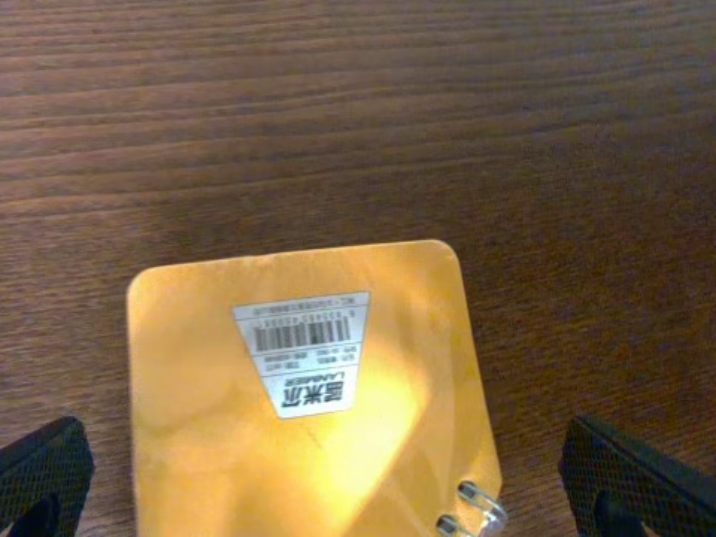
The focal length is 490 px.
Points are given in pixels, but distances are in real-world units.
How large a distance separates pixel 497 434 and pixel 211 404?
0.07 m

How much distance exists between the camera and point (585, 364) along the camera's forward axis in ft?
0.45

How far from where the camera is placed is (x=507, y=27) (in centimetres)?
15.9

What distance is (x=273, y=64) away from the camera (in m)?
0.14

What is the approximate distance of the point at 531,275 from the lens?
140 millimetres

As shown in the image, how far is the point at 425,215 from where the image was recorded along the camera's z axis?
0.454ft

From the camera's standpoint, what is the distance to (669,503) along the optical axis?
0.228 feet

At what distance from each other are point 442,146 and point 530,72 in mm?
42

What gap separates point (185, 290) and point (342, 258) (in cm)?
3.7

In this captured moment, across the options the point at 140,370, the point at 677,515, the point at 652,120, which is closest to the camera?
the point at 677,515

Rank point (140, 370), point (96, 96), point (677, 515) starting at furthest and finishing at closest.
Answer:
point (96, 96) → point (140, 370) → point (677, 515)

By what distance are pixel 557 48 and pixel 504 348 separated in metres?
0.10

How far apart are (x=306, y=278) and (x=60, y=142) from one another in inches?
3.05

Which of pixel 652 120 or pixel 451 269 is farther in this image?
pixel 652 120

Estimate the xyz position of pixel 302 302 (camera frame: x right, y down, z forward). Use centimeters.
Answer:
(-1.3, 0.8, 11.2)

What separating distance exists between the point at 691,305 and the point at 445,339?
0.274 feet

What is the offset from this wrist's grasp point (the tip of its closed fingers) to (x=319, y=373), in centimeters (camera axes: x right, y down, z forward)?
(-0.3, -1.0, 1.3)

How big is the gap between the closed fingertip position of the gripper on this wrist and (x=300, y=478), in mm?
15

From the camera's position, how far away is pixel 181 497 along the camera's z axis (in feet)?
0.33

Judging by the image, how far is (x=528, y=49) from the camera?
0.16 metres

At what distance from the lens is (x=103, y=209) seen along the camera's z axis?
123 millimetres

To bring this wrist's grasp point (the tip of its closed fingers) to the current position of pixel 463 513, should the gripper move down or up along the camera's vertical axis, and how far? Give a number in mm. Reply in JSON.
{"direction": "down", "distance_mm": 20}

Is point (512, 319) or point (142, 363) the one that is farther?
point (512, 319)

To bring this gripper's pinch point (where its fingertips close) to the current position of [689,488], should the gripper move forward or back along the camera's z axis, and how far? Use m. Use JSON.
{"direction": "back", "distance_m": 0.028}

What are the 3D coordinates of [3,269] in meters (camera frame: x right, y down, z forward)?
(-0.089, 0.000, 0.115)

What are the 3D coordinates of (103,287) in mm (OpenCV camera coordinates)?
(-64, 5, 119)

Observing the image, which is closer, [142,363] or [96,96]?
[142,363]
